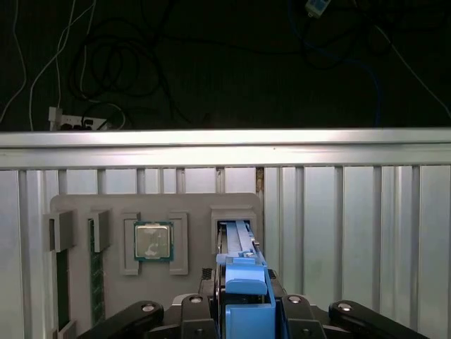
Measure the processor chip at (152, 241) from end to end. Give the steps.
Real size ≈ 3.7 cm
Opposite edges: (134, 241), (173, 241)
Apparent size = 173 - 134 = 39 px
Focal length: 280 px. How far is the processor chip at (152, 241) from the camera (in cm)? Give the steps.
Distance = focal length · real size / apparent size = 280 · 3.7 / 39 = 26.6 cm
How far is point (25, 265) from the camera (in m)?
0.282
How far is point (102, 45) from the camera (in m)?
1.100
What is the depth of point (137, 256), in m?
0.262
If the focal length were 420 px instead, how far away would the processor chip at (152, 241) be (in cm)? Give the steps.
Distance = focal length · real size / apparent size = 420 · 3.7 / 39 = 39.8 cm
